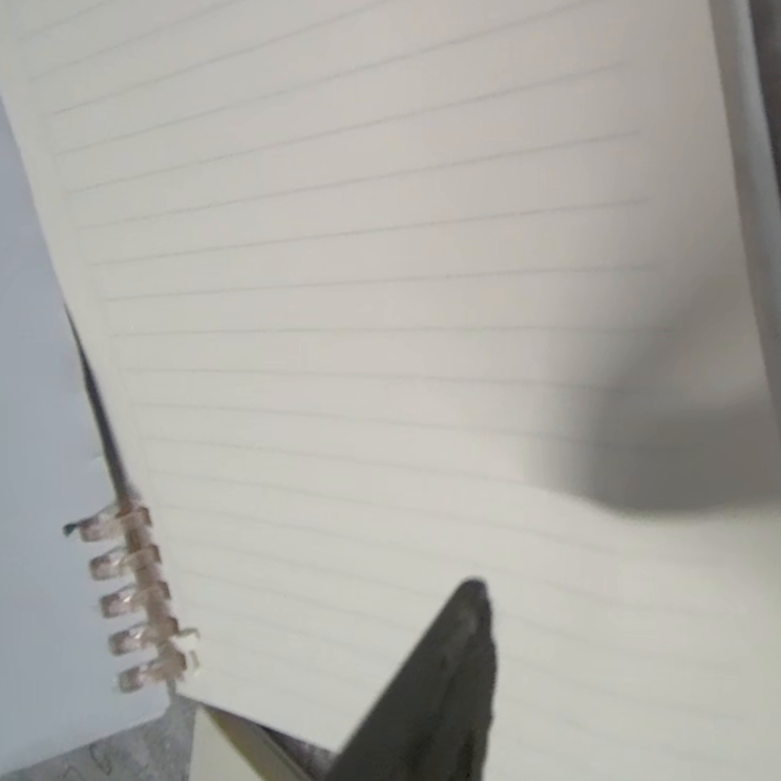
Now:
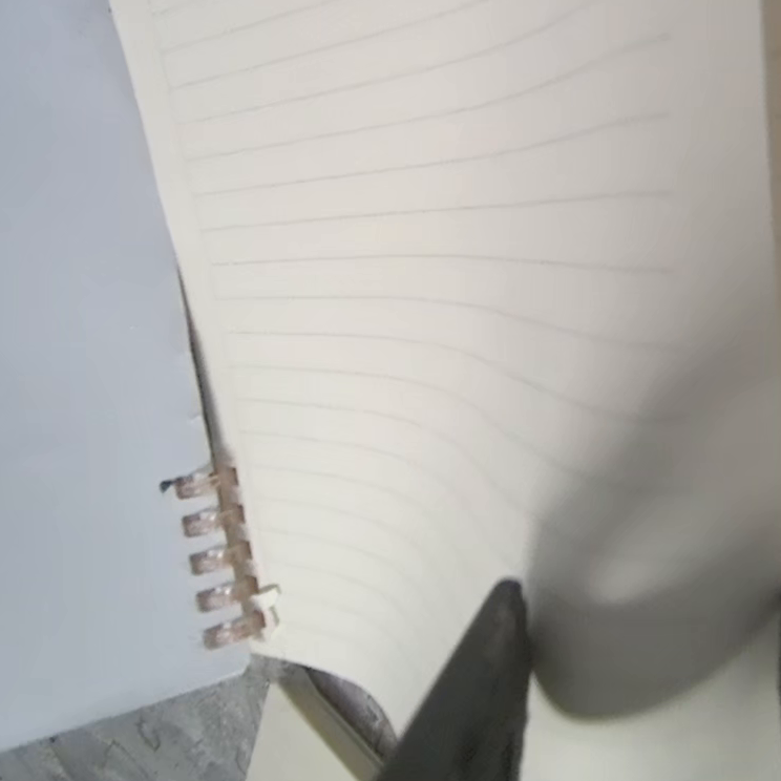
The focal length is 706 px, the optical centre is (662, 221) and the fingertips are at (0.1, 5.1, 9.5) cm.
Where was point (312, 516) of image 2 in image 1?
[229, 559]
